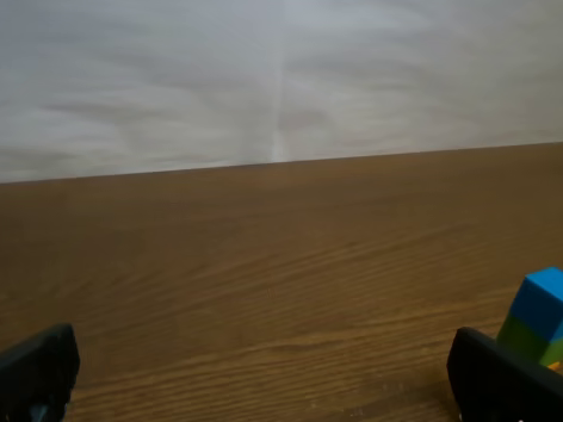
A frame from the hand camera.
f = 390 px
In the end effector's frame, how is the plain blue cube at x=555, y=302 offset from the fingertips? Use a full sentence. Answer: Move the gripper 161 mm right, 69 mm down and 110 mm forward.
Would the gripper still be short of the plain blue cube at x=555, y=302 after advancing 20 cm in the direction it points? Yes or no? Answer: no
